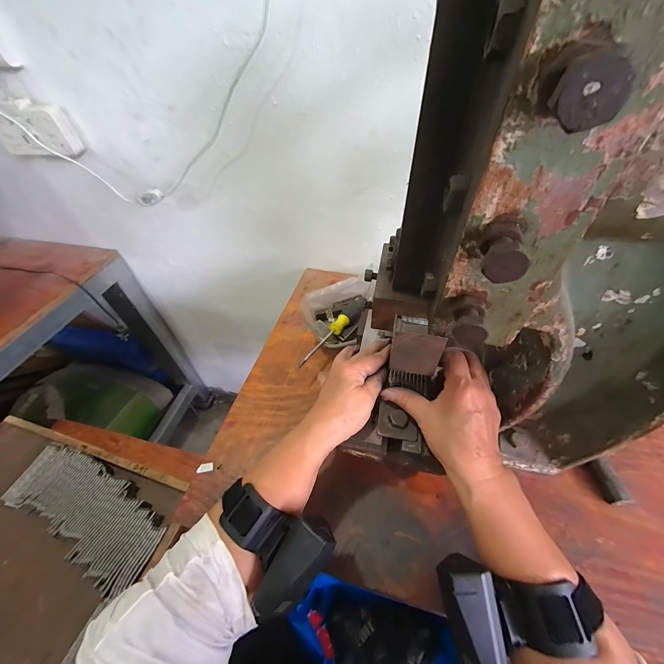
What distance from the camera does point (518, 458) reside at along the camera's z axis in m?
0.344

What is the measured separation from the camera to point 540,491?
0.341 meters

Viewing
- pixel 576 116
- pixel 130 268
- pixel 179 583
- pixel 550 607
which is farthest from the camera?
pixel 130 268

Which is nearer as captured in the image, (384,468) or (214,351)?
(384,468)

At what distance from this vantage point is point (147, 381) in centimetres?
107.7

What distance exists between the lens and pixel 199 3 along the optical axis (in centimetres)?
37.9

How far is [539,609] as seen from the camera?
0.192 meters

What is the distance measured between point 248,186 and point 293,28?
0.246m

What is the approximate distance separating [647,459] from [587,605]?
277 mm

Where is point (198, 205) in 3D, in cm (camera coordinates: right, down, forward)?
(-27.8, -26.3, 60.1)

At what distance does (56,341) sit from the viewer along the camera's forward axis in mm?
926

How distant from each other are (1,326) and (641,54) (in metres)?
0.881

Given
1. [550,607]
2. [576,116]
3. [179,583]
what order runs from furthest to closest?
1. [179,583]
2. [550,607]
3. [576,116]

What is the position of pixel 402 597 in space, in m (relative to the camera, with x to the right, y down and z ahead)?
(0.068, 0.257, 0.280)

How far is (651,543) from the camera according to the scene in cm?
30.4

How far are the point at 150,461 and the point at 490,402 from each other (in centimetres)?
65.9

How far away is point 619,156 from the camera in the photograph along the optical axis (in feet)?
0.346

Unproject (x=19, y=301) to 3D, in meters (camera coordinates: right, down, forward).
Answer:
(-0.658, -0.064, 0.610)

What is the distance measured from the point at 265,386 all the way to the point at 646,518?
482mm

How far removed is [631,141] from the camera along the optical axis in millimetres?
102

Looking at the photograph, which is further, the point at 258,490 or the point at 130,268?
the point at 130,268

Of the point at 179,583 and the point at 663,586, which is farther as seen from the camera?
the point at 663,586

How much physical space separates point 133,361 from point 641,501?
52.66 inches
